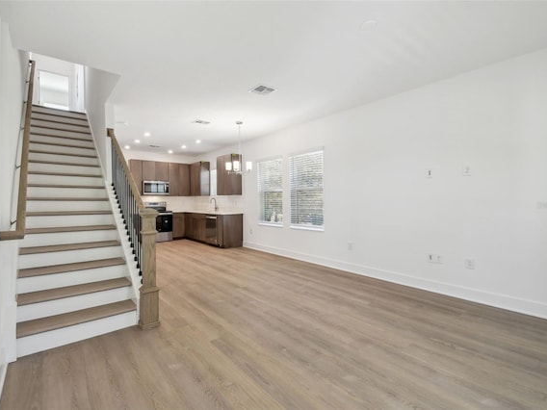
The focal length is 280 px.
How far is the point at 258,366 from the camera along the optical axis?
2.05 metres

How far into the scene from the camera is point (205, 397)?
173cm

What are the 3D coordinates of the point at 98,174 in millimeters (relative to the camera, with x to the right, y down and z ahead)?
(-2795, -485, 4305)

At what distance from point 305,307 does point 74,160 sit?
4273 millimetres

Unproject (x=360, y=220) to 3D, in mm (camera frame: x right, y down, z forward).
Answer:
(1384, 253, 4481)

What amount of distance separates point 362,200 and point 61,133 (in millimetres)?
5343

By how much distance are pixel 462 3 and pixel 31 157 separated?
18.0ft

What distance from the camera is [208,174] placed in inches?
325

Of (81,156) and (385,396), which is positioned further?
(81,156)

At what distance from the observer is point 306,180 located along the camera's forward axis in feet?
17.8

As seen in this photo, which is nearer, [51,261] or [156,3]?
[156,3]

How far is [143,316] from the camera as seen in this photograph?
2579 millimetres

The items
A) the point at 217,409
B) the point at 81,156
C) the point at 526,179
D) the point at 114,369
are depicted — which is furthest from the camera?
the point at 81,156

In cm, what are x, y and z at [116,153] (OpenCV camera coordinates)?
(-225, -73, 385)

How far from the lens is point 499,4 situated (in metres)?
2.21

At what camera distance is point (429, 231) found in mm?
3716

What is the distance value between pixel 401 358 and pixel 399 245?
2111mm

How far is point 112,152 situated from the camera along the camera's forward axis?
4024 mm

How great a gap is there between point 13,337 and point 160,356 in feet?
3.70

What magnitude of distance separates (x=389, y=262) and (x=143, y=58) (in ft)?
13.4

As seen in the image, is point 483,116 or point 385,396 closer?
point 385,396

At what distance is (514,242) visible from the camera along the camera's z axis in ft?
10.2

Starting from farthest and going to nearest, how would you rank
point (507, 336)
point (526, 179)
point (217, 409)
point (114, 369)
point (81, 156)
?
point (81, 156)
point (526, 179)
point (507, 336)
point (114, 369)
point (217, 409)
